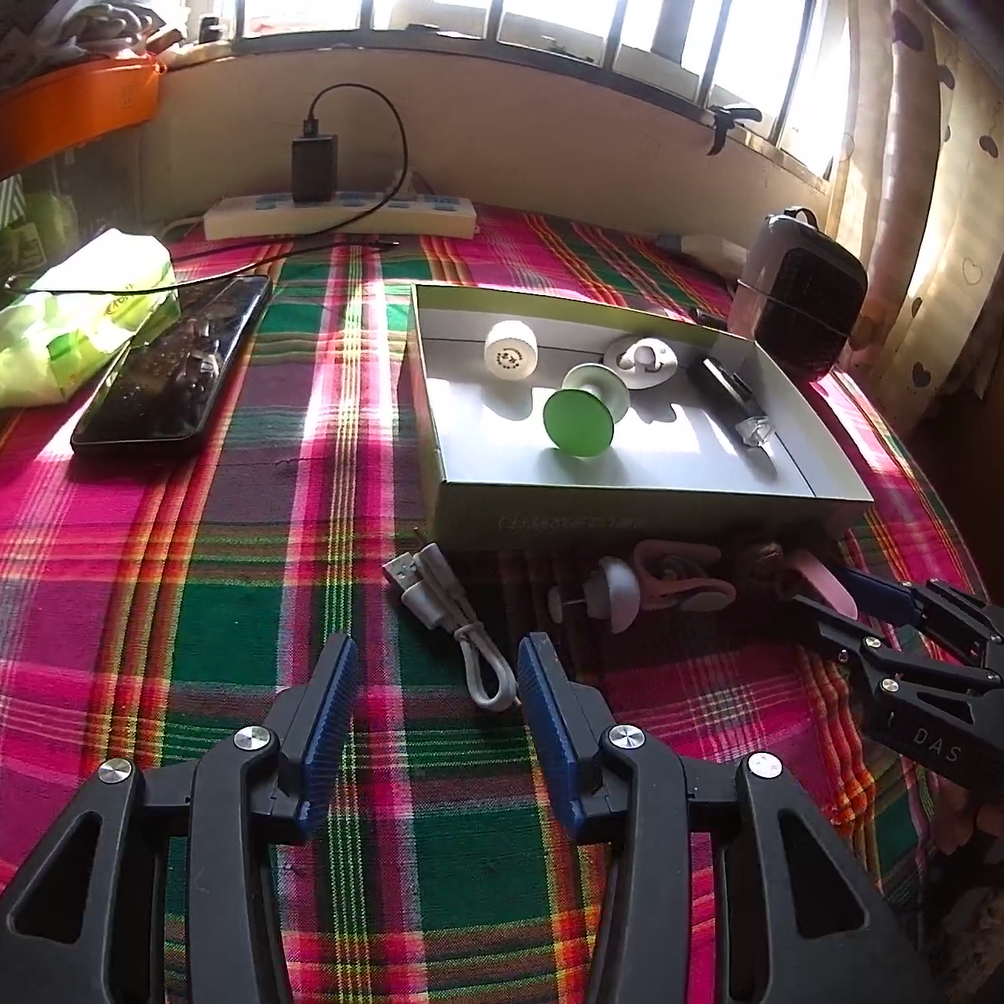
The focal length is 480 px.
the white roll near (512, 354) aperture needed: 1 inch
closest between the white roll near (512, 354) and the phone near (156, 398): the phone
